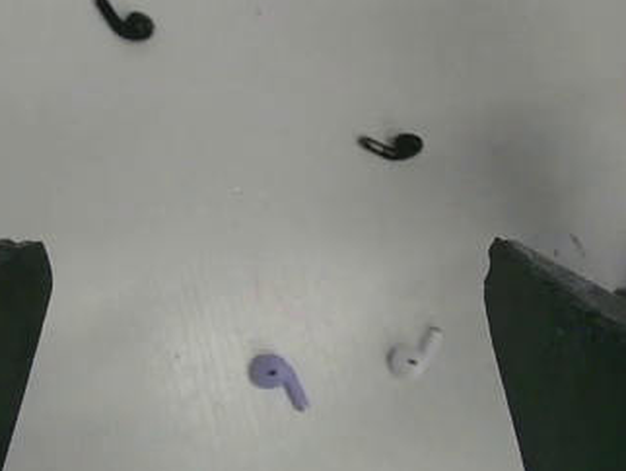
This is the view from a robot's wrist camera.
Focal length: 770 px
camera range to point (x=350, y=306) = 385 millimeters
sensor-to-point (x=424, y=421) distance = 391 millimeters
farther one between point (x=578, y=201) and point (x=226, y=98) = point (x=578, y=201)
more distant of point (x=107, y=312) / point (x=413, y=141) = point (x=413, y=141)
point (x=397, y=285) z distance from camera = 396 millimeters
point (x=350, y=306)–point (x=578, y=201) distance = 157 millimeters
